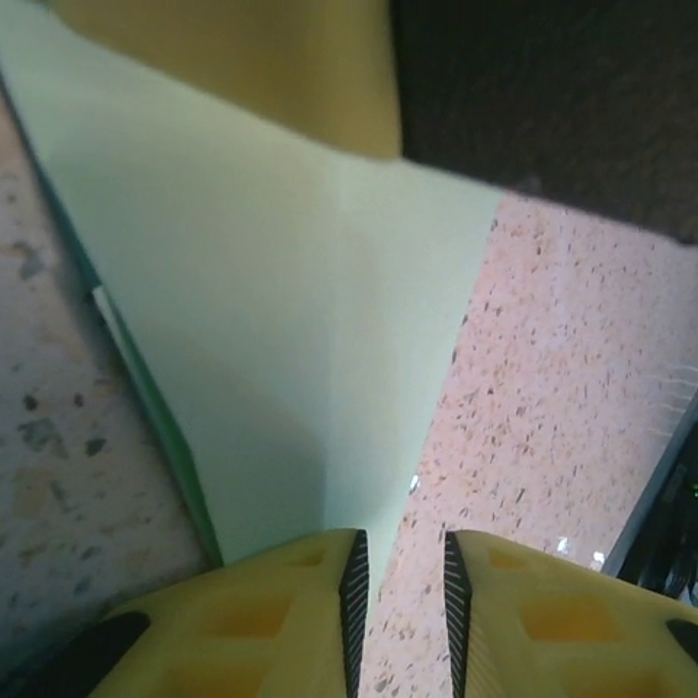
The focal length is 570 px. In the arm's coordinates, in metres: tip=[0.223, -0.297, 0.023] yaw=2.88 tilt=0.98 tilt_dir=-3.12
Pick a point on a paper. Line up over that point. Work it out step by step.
Paper: pixel (287, 277)
Going straight down, the gripper lands at: (337, 527)
Gap right in the image ≈ -0.010 m
Gap up in the image ≈ 0.046 m
Image right, in the arm's axes = (cos(yaw), sin(yaw)) = (cos(2.88), sin(2.88)) = (-0.966, 0.259)
Image up, in the arm's axes = (-sin(yaw), cos(yaw)) = (-0.259, -0.966)
Move = gap right × image right + gap up × image up = -0.010 × (-0.966, 0.259) + 0.046 × (-0.259, -0.966) = (-0.002, -0.047) m
New position = tip + move = (0.223, -0.297) + (-0.002, -0.047) = (0.221, -0.344) m
Distance to move = √((-0.002)² + (-0.047)²) = 0.047 m
Lined up before moving (within 0.02 m)? 0.047 ≥ 0.02, so no
